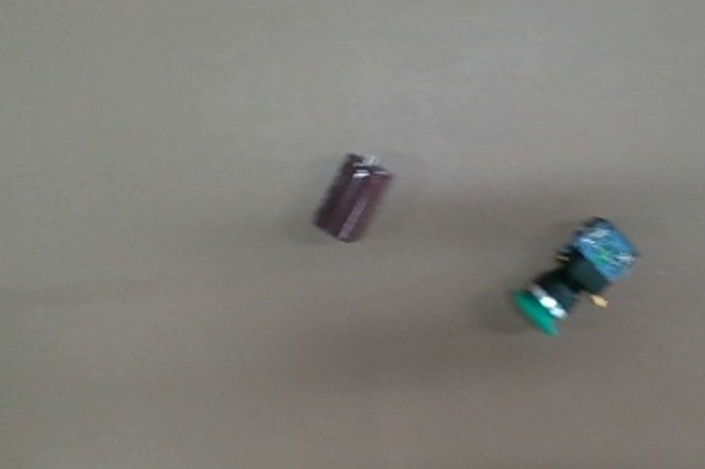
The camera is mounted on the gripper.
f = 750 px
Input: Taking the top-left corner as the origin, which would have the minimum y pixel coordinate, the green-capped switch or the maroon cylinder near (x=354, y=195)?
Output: The maroon cylinder
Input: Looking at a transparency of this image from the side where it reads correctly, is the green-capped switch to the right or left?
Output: Right
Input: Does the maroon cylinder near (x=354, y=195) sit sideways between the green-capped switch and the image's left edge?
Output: Yes
